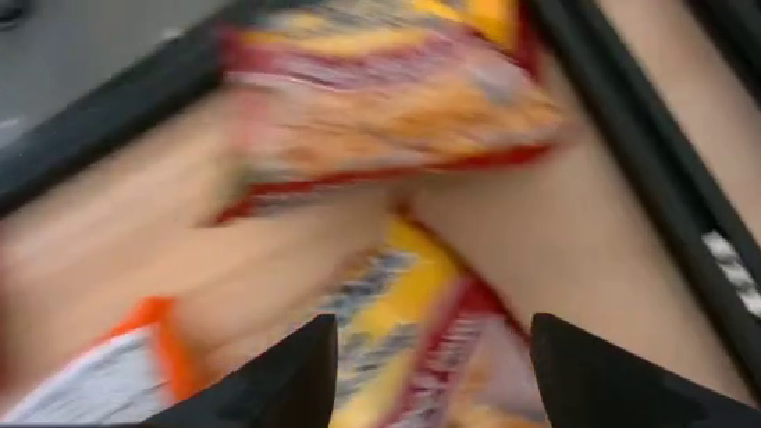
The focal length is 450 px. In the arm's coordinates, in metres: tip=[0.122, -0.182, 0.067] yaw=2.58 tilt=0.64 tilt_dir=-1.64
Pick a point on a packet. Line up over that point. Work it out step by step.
Packet: pixel (130, 377)
Going straight down, the gripper lands at: (478, 332)
Gap right in the picture ≈ -0.163 m
Gap up in the picture ≈ -0.020 m
Picture right, in the arm's axes = (cos(yaw), sin(yaw)) = (cos(2.58), sin(2.58)) = (-0.846, 0.533)
Picture up, in the arm's axes = (-sin(yaw), cos(yaw)) = (-0.533, -0.846)
Move = gap right × picture right + gap up × picture up = -0.163 × (-0.846, 0.533) + (-0.020) × (-0.533, -0.846) = (0.149, -0.070) m
Goal = tip + move = (0.122, -0.182) + (0.149, -0.070) = (0.271, -0.252) m
Distance to move = √(0.149² + (-0.070)²) = 0.165 m
Lined up before moving (within 0.02 m)? 0.165 ≥ 0.02, so no
